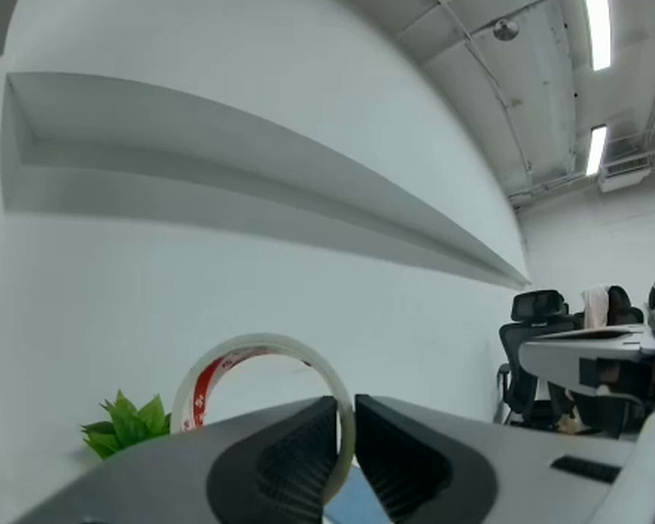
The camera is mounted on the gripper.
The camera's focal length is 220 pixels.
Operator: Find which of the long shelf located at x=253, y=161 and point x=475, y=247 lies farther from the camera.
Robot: Point x=475, y=247
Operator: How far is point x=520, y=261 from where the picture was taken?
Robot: About 2.215 metres
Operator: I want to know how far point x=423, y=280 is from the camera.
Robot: About 0.832 metres
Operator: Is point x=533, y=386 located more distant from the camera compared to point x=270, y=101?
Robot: Yes
